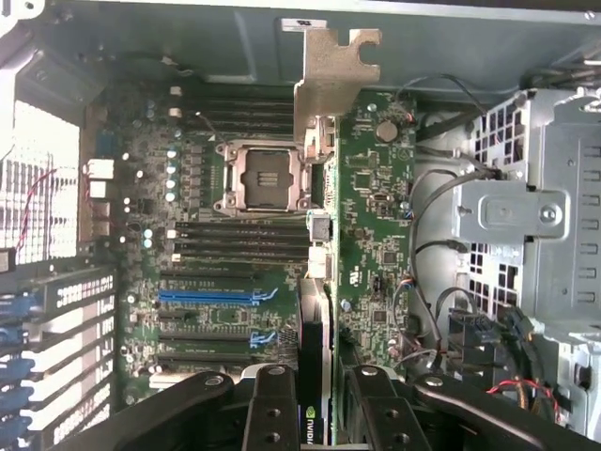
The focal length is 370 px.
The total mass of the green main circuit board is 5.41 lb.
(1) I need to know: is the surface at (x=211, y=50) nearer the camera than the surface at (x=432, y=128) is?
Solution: Yes.
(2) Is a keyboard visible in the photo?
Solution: No, there is none.
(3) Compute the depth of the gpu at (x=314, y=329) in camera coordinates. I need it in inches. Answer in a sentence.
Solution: The estimated depth of the gpu at (x=314, y=329) from the camera is 5.1in.
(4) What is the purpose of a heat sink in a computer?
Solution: A heat sink draws heat away from components such as the processor and disperses it into the surrounding air.
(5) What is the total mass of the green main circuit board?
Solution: The total mass of the green main circuit board is 5.41 lb.
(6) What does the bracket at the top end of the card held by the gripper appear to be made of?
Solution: The bracket appears to be made of metal.
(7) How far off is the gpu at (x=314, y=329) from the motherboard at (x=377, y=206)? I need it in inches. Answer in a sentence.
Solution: As the crow flies, the motherboard at (x=377, y=206) to the gpu at (x=314, y=329) is 9.8in.
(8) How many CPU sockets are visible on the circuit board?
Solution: One CPU socket is visible on the circuit board.
